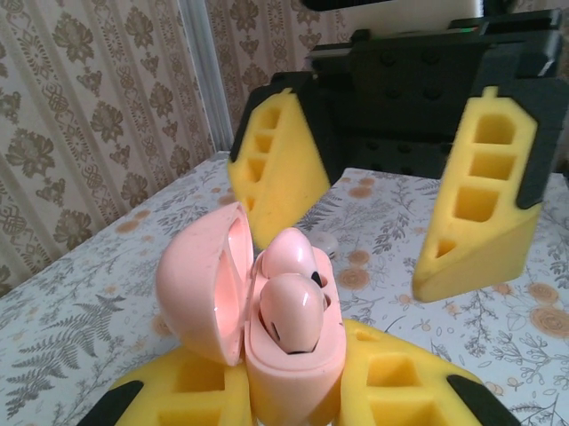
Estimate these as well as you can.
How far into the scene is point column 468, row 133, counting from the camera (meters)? 0.103 m.
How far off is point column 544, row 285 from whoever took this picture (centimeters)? Approximately 37.5 cm.
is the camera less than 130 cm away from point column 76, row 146 Yes
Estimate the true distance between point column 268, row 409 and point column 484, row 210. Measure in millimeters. ~81 mm
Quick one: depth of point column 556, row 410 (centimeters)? 26.9 cm, roughly.
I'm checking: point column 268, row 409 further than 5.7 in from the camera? No
